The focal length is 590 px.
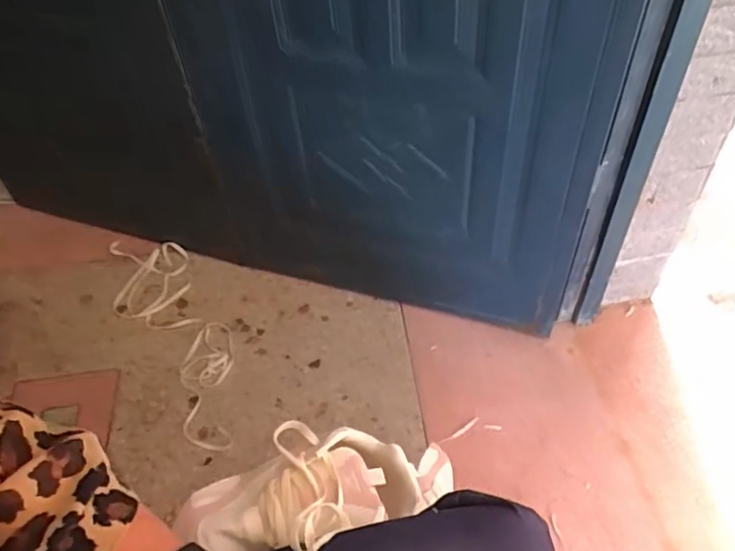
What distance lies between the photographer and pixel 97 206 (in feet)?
4.486

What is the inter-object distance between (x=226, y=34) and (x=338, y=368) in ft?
1.936

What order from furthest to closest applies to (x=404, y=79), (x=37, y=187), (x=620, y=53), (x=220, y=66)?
(x=37, y=187)
(x=220, y=66)
(x=404, y=79)
(x=620, y=53)

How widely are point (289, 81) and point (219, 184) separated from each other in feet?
1.040

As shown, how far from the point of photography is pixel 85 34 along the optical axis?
38.17 inches

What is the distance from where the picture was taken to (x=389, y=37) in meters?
0.774

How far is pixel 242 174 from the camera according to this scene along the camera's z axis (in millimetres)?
1183

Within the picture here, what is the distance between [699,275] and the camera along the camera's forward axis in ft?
4.106

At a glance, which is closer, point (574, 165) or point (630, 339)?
point (574, 165)

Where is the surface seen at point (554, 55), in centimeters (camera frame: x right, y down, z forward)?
(23.3, -27.4, 73.2)

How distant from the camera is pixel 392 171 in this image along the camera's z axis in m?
0.958

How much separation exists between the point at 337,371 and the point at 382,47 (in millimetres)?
569

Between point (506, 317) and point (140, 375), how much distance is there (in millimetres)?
686

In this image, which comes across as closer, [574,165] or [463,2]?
[463,2]

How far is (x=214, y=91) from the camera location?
41.10 inches

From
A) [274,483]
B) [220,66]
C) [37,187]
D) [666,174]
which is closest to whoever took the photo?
[274,483]

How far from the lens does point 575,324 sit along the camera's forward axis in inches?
44.46

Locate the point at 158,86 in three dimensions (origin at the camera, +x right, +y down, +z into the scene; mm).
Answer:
(-355, -322, 1028)

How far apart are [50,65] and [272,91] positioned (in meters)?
0.408

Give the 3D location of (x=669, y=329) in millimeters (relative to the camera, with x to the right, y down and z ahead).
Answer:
(587, 104, 1126)

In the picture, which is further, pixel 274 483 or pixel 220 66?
pixel 220 66

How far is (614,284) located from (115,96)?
992mm

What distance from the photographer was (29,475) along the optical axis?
30.9 centimetres
